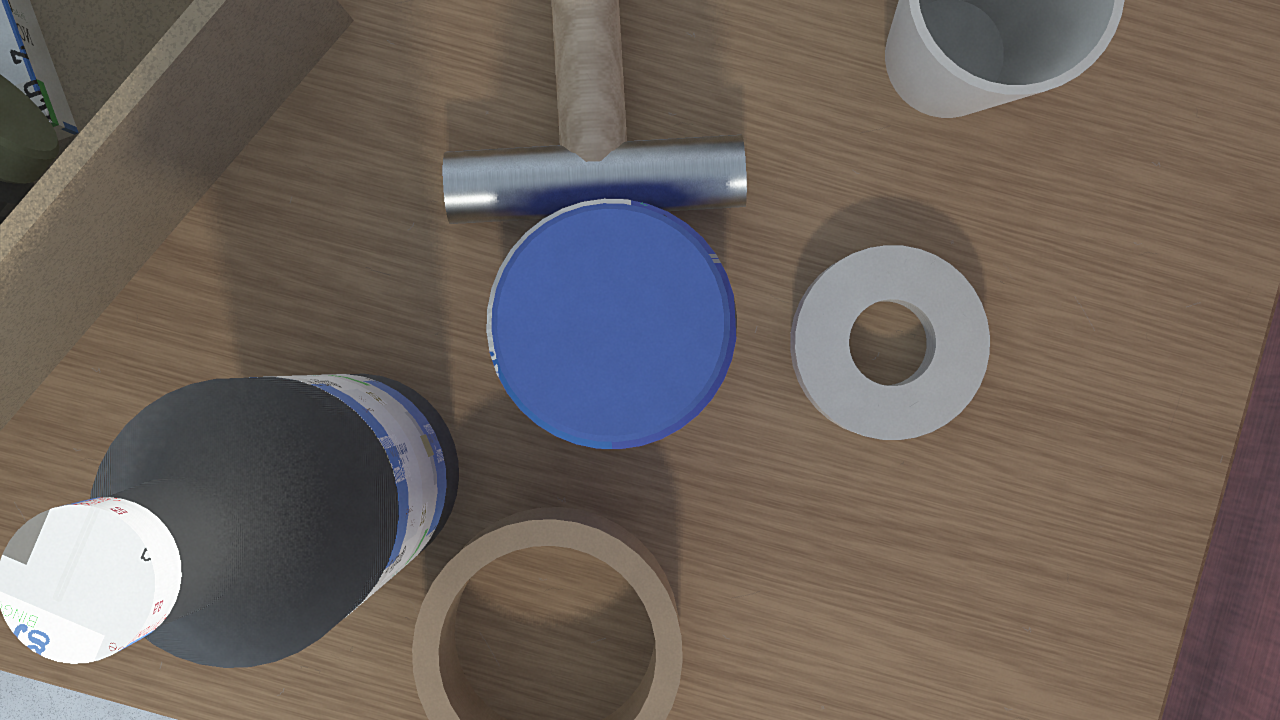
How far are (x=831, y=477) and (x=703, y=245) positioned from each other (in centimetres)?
12.6

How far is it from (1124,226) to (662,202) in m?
0.177

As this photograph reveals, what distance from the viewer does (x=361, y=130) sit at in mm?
600

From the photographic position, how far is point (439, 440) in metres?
0.564

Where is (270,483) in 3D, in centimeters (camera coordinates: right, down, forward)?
(-8.8, 3.0, 37.8)

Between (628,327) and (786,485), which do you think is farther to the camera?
(786,485)

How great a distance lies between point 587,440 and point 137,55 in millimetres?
237

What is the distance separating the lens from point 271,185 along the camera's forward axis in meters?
0.600

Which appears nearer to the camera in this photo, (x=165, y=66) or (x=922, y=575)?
(x=165, y=66)

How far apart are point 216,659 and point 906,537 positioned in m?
0.286

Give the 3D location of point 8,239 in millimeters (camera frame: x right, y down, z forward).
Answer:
(-192, -37, 480)

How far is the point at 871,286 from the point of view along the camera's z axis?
0.581 meters

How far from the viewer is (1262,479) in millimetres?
614

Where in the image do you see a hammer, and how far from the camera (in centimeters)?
(592,143), 57.5 centimeters

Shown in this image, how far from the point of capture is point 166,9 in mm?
597

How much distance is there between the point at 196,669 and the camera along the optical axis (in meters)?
0.600

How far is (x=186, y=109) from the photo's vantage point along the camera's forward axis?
0.519m
